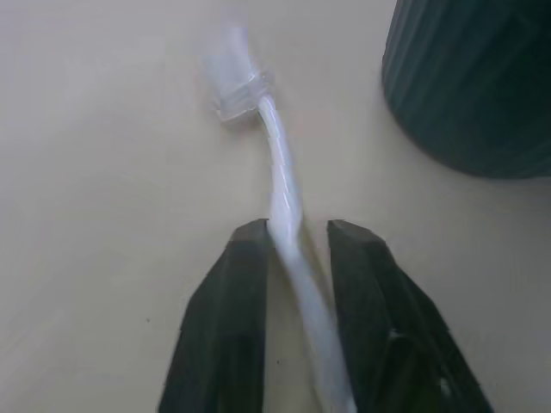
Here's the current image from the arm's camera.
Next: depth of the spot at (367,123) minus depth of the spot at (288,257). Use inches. 0.8 inches.
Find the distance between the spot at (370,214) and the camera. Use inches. 4.0 inches.
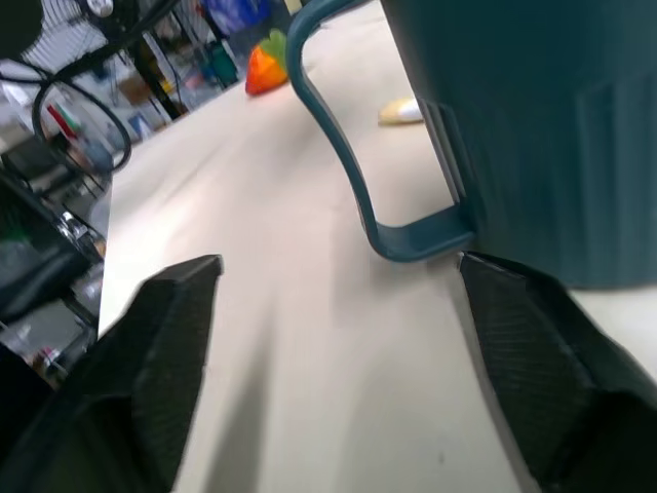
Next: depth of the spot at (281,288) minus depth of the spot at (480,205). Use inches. 2.2 inches.
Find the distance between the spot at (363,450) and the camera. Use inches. 3.7 inches.
